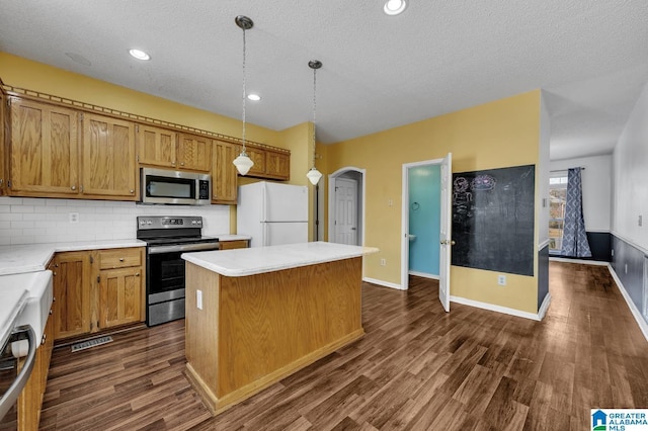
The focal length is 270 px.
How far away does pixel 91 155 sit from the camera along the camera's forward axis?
2.87 meters

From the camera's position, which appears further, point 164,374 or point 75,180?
point 75,180

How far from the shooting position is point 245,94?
134 inches

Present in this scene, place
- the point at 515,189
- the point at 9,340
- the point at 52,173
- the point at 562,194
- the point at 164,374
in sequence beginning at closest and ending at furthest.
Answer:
the point at 9,340, the point at 164,374, the point at 52,173, the point at 515,189, the point at 562,194

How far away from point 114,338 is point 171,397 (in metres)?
1.31

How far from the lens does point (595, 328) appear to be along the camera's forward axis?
2.99m

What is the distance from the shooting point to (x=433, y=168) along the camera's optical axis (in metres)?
5.31

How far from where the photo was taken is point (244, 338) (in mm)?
1906

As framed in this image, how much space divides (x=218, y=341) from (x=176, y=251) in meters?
1.72

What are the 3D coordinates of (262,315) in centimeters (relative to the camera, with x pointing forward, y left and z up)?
(201, 45, -73)

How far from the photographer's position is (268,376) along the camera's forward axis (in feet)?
6.63

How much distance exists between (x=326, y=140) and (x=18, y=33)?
13.2ft

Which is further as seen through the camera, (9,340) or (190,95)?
(190,95)

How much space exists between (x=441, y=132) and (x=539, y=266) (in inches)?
85.0

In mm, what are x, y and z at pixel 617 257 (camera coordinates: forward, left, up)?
(5020, -5381, -771)

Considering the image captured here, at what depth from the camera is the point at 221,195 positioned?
387 centimetres

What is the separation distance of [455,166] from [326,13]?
2.74m

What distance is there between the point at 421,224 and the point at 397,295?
6.31ft

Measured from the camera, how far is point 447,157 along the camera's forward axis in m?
3.53

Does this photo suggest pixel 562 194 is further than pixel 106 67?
Yes

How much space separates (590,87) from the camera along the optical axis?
3.09 metres

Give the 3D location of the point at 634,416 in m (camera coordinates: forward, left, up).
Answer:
(1.71, -1.94, -1.26)

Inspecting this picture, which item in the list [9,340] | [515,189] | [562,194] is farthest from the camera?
[562,194]
